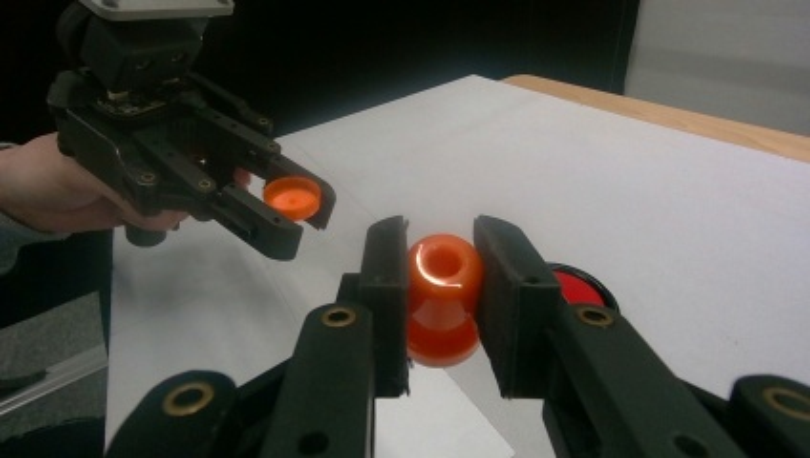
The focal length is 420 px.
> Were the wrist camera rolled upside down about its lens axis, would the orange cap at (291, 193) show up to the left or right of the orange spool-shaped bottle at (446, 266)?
Right.
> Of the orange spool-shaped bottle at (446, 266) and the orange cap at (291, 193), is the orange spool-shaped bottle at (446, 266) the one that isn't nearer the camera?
No.
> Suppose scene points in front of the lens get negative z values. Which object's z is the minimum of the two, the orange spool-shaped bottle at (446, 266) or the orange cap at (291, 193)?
The orange cap.
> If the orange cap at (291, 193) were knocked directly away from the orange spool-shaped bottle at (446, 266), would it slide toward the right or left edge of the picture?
Left.
